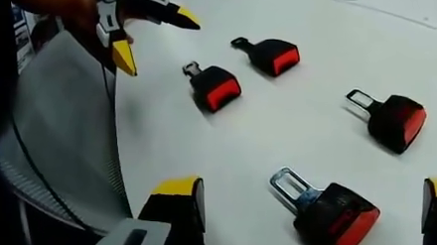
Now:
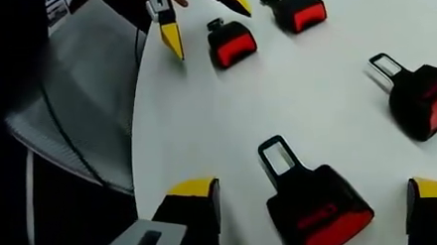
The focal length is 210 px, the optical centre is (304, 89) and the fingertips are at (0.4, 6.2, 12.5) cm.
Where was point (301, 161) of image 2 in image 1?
[311, 185]
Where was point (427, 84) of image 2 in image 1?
[398, 110]
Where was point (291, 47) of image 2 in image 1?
[272, 89]
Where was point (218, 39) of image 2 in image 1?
[204, 85]
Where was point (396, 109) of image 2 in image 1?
[375, 132]
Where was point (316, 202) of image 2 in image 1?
[337, 210]
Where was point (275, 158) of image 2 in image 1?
[287, 187]
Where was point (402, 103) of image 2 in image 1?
[381, 126]
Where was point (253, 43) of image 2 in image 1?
[238, 87]
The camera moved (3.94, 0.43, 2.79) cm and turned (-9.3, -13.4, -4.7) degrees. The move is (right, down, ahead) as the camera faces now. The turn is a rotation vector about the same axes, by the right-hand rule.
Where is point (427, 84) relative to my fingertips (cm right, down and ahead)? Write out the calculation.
In image 1: (398, 110)
Lens distortion: too large to triangulate
Estimated depth: about 13.5 cm
Right of the camera: about 9.0 cm
Down from the camera: about -0.3 cm
Offset = (right, down, depth) - fingertips = (9.0, -0.3, 13.5) - (0.4, 6.2, 12.5) = (8.6, -6.5, 1.0) cm
Would closing now pinch that exact spot? no
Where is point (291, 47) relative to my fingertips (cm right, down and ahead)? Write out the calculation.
In image 1: (272, 89)
Lens distortion: small
Without the rotation = (272, 89) rotated by (9.3, 13.4, 4.7) degrees = (323, 54)
Disparity in x = 323 - 291 = 32 px
Pixels from centre = 323 - 304 = 19 px
Depth = (focal length * move right - pixels from centre * move ahead) / disparity = (210 * 3.94 - 19 * 2.79) / 32 = (827.4 - 53.01) / 32 = 774.39 / 32 = 24.2 cm
Right of the camera: about -1.5 cm
Down from the camera: about -5.0 cm
Offset = (right, down, depth) - fingertips = (-1.5, -5.0, 24.2) - (0.4, 6.2, 12.5) = (-1.9, -11.2, 11.7) cm
Would closing now pinch that exact spot? no
